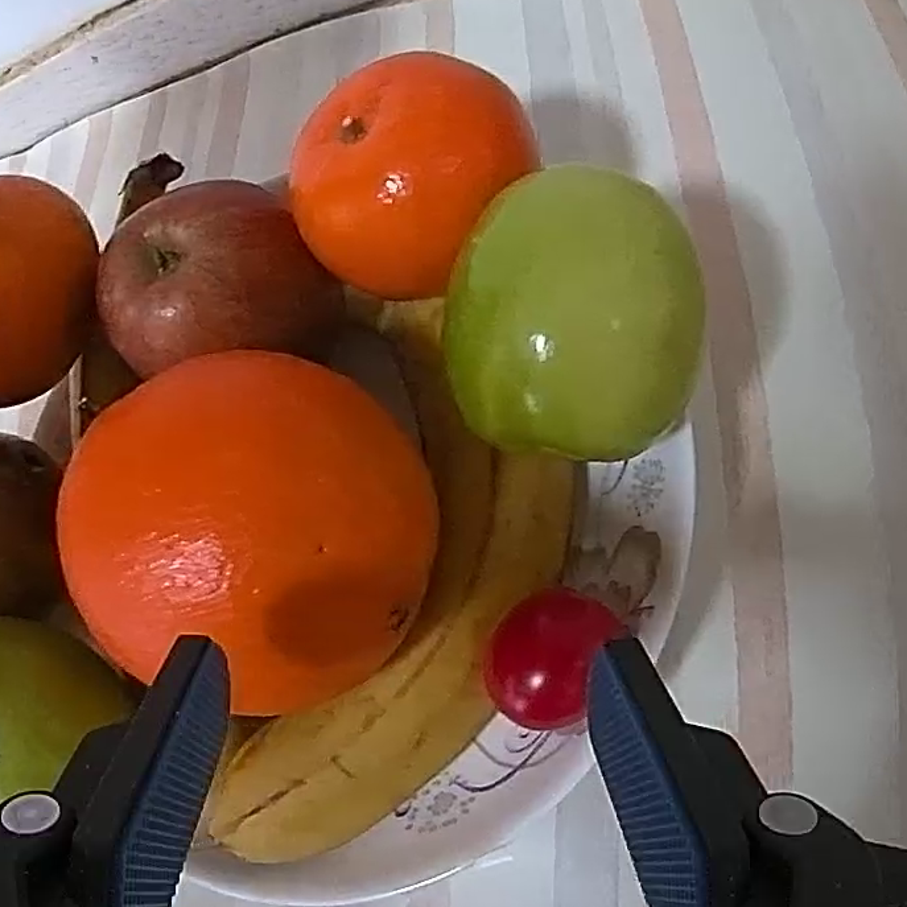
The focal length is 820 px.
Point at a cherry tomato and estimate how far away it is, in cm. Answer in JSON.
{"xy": [539, 655], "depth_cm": 16.0}
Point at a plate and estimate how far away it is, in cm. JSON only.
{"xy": [626, 560], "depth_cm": 18.0}
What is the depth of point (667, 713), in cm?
9.7
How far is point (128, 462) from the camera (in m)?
0.15
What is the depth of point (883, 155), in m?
0.20
